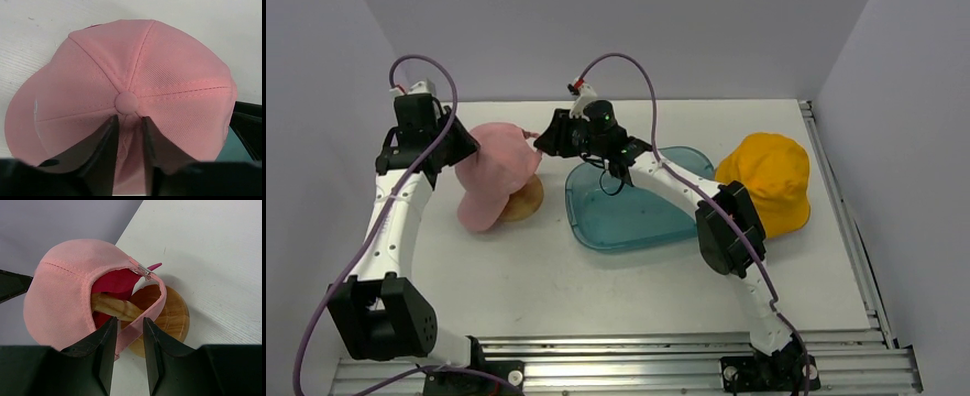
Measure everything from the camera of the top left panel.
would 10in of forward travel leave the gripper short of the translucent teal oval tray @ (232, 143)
no
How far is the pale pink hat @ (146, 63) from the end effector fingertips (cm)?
About 4.0cm straight-line.
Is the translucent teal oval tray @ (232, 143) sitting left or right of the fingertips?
Right.
